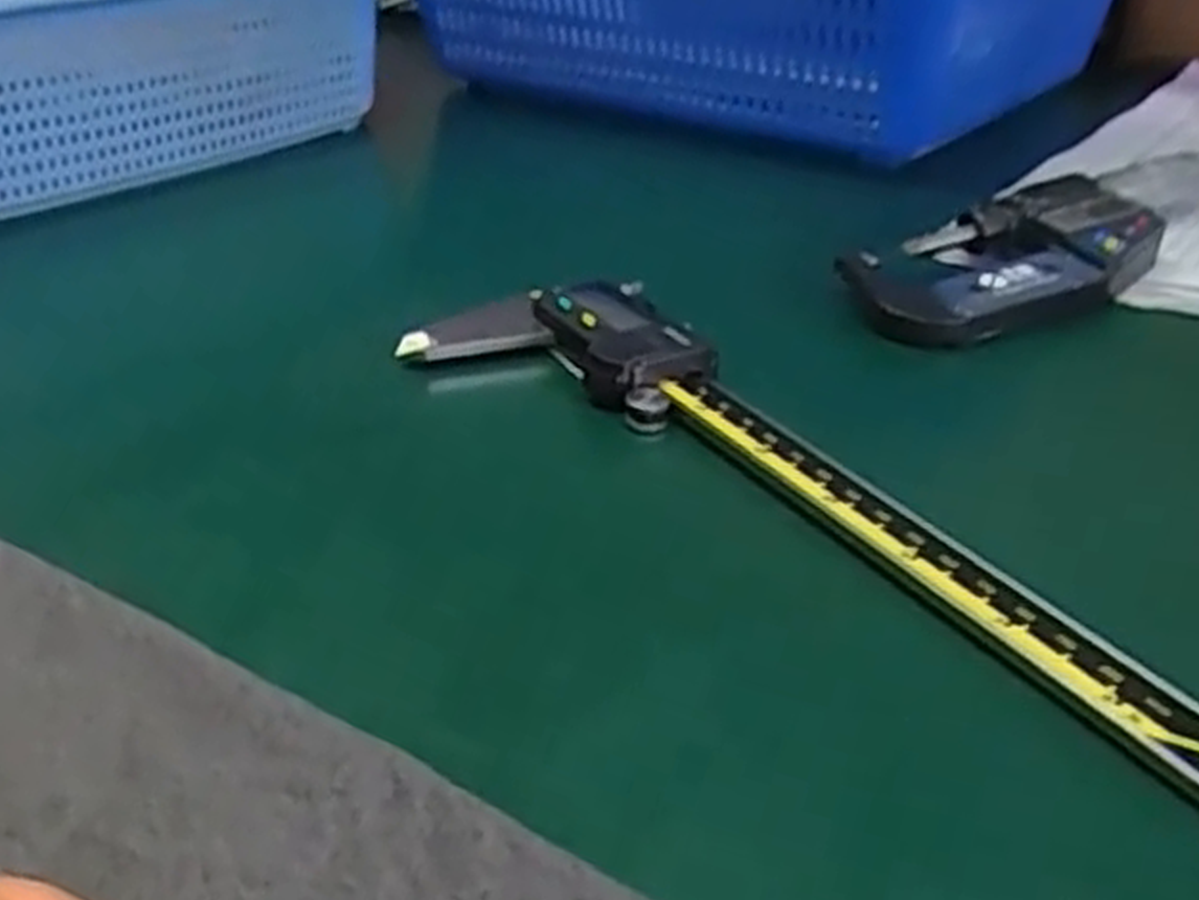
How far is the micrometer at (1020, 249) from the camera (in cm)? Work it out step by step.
Edge pixels: (861, 312), (1159, 214)
Physical size ≈ 10.0 cm
Apparent size = sqrt((1159 - 861)^2 + (312 - 214)^2) = 314 px
Focal length ≈ 1230 px
Depth = focal length * physical size / apparent size = 1230 * 10.0 / 314 = 39.2 cm
